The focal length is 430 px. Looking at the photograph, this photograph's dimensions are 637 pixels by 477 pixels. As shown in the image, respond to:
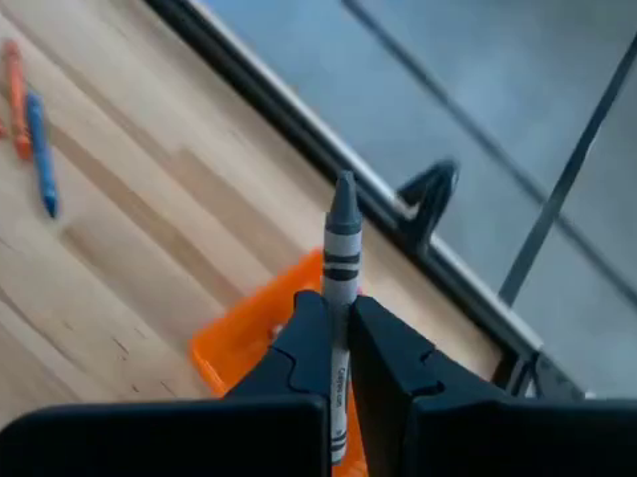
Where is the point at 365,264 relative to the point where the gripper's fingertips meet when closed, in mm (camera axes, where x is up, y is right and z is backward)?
(-3, 32, -258)

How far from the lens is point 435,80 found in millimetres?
1885

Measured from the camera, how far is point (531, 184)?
194.2cm

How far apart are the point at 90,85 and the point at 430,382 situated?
34.1 centimetres

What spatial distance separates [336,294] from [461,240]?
1.65 metres

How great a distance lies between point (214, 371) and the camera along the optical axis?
28.3cm

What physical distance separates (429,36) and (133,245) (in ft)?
6.59

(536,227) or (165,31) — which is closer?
(165,31)

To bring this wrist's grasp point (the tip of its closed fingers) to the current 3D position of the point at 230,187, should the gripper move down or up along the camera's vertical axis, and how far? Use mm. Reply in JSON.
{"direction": "up", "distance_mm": 59}

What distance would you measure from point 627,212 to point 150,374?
253.9 cm

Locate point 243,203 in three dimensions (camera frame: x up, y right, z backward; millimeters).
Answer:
(28, -59, -338)

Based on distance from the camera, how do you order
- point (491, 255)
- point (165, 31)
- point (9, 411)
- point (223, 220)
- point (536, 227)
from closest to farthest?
1. point (9, 411)
2. point (223, 220)
3. point (165, 31)
4. point (491, 255)
5. point (536, 227)

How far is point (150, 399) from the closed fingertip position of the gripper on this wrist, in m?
0.21

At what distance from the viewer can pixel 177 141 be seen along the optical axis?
330mm

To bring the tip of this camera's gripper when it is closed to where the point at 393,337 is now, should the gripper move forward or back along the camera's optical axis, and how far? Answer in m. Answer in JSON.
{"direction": "back", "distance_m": 0.030}

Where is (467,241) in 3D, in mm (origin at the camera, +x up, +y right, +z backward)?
(-13, 574, -1669)

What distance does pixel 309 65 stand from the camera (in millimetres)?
1600

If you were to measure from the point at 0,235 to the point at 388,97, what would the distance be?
164.4 centimetres

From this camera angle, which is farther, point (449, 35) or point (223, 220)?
point (449, 35)

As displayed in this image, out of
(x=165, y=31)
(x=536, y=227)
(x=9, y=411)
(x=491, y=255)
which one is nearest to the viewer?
(x=9, y=411)

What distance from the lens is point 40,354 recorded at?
25.3 cm

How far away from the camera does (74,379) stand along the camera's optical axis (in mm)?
256

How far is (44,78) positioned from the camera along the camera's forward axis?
302 mm

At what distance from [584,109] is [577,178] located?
1.581 feet

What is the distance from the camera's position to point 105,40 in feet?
1.08

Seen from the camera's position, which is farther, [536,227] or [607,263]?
[607,263]

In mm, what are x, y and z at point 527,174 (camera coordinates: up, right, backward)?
(290, 939, -1952)
